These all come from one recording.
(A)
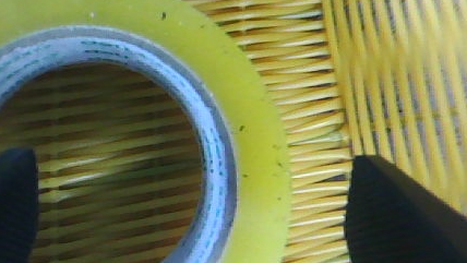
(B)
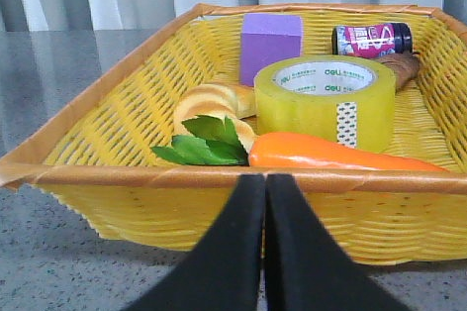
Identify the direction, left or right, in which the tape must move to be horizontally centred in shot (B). left
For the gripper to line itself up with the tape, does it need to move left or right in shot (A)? left
